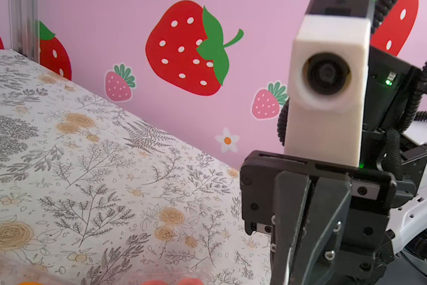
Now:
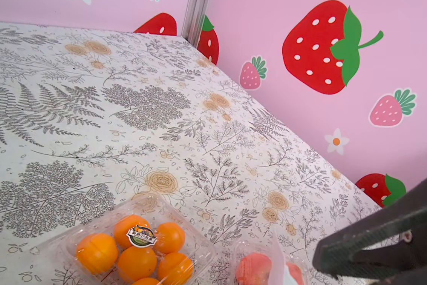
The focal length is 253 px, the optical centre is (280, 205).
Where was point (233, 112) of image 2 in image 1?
[101, 130]
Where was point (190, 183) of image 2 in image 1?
[51, 225]
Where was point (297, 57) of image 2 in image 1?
[165, 61]
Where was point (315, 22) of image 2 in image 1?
[174, 23]
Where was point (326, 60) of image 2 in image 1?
[196, 62]
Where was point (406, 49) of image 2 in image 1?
[267, 44]
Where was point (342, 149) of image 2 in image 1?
[235, 146]
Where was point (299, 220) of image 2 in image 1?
[199, 229]
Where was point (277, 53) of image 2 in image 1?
[142, 58]
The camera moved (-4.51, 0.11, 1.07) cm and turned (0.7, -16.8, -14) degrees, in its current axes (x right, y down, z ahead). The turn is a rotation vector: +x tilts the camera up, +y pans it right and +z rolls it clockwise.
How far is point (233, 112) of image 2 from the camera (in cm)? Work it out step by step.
Same point in image 1: (101, 130)
Lens distortion: small, but non-square pixels can throw off triangulation
Estimated depth ≈ 54.1 cm
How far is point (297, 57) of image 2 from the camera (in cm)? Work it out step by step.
Same point in image 1: (165, 61)
Lens distortion: small, but non-square pixels can throw off triangulation
Estimated depth ≈ 60.3 cm
